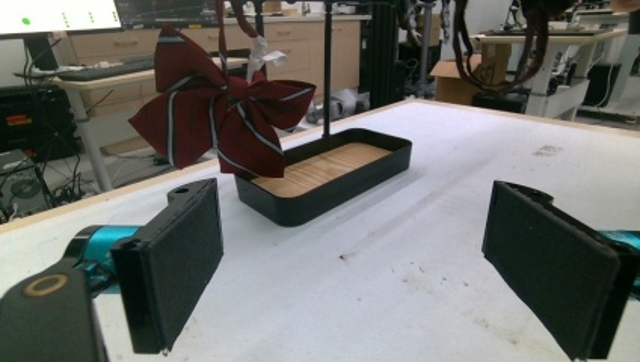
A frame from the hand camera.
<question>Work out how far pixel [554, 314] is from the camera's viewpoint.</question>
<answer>~0.07 m</answer>
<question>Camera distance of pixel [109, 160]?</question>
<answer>~2.19 m</answer>
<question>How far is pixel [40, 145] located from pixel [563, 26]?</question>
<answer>~3.40 m</answer>
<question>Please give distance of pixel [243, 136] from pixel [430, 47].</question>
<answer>~3.75 m</answer>
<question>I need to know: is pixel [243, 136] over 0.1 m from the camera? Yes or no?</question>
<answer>Yes</answer>
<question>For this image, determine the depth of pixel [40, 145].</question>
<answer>~2.15 m</answer>
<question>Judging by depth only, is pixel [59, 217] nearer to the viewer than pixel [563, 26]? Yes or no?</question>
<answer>Yes</answer>
